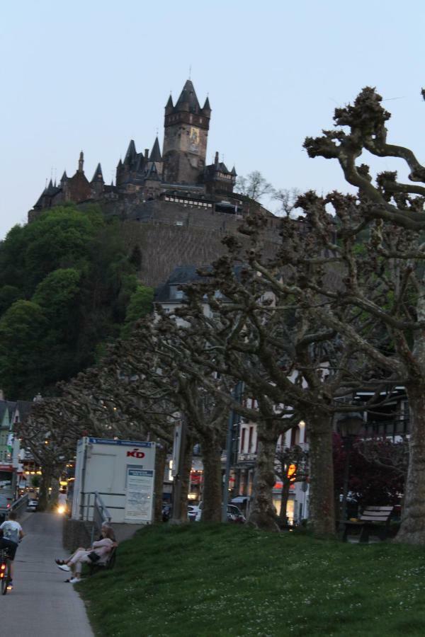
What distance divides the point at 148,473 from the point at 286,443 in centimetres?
4312

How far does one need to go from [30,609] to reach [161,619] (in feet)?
12.8

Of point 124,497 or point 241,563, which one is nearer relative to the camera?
point 241,563

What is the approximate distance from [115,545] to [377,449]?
2317 cm

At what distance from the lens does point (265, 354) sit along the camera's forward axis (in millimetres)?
26656

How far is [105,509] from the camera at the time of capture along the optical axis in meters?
31.2

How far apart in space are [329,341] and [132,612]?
14747 mm

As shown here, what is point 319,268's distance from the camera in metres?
24.9

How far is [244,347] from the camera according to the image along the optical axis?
27078 millimetres

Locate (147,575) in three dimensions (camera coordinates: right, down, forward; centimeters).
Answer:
(-118, 466, 2331)

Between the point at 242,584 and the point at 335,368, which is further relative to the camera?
the point at 335,368

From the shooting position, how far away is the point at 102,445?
122ft

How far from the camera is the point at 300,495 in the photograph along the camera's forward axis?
78.0 metres

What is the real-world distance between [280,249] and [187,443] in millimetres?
18691

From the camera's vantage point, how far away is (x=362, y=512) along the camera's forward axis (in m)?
50.3

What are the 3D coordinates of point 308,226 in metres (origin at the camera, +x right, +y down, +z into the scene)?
(1.94, -1.85, 25.92)

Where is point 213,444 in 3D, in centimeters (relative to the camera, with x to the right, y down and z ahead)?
(3, 380, 3856)

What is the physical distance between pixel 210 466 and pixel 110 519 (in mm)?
6163

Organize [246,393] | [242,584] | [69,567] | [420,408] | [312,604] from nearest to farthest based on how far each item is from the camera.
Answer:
[312,604] < [242,584] < [420,408] < [69,567] < [246,393]

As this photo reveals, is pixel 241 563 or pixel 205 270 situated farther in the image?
pixel 205 270

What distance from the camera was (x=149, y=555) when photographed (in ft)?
88.7

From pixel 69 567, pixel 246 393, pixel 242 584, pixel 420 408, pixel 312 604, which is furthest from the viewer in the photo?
pixel 246 393

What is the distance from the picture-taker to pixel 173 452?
40906 mm
